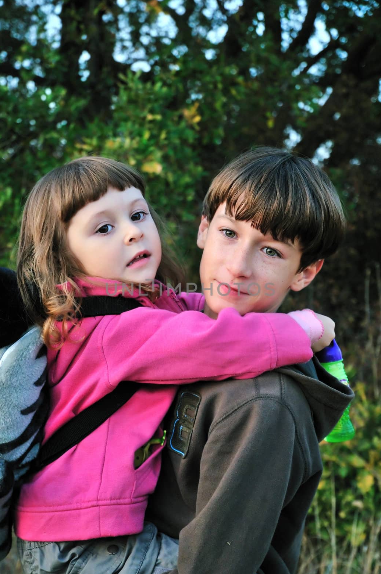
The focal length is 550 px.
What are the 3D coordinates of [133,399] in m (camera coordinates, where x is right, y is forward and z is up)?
(-0.18, 1.73, -0.35)

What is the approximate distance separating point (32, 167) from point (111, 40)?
1.43 meters

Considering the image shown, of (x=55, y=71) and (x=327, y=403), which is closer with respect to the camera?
(x=327, y=403)

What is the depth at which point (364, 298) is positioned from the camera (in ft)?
20.6

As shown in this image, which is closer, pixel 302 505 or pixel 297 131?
pixel 302 505

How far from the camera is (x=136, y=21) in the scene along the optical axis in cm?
486

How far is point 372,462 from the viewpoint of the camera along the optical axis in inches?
159

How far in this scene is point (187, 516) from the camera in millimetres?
1724

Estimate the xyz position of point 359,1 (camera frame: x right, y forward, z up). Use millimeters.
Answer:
(1588, 5233, 2686)

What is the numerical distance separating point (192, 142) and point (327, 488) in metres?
2.93

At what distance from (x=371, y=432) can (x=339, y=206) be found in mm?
2741

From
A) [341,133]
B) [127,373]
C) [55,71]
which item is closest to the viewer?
[127,373]

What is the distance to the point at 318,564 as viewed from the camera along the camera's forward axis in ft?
12.5

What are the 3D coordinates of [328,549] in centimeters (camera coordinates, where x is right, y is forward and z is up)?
(98, 391, -185)

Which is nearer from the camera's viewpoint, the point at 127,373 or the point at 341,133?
the point at 127,373

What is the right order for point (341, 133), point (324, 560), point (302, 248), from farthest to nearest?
1. point (341, 133)
2. point (324, 560)
3. point (302, 248)

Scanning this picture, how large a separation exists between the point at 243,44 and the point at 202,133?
938mm

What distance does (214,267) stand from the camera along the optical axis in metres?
2.00

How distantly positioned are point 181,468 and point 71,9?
14.6 ft

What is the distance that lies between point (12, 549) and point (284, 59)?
15.5 ft

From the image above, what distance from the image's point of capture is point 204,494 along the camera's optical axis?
4.97 feet

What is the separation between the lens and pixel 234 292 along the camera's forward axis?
194cm

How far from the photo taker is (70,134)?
4.27m
